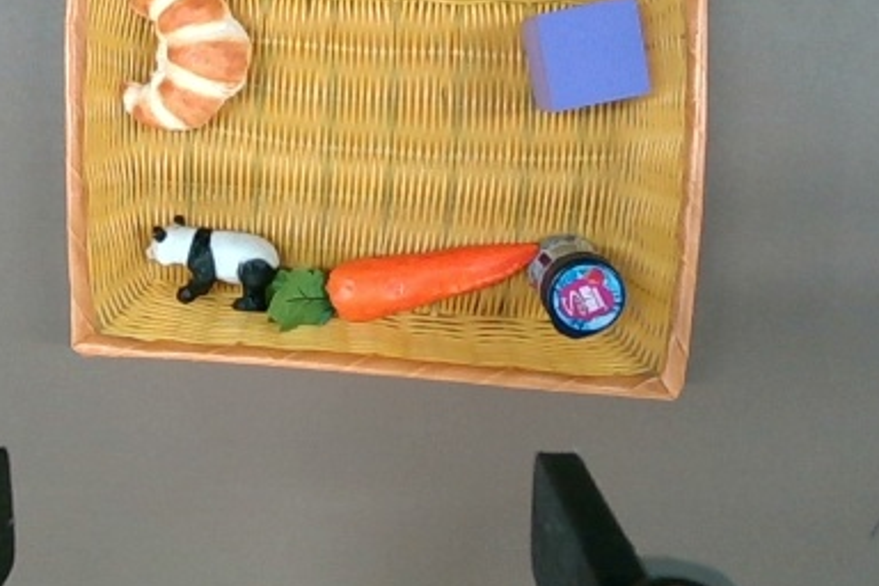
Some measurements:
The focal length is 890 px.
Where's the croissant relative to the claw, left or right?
left

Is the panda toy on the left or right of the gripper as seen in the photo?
left

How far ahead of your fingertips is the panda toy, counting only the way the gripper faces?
43.6 cm

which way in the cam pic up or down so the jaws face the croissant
up

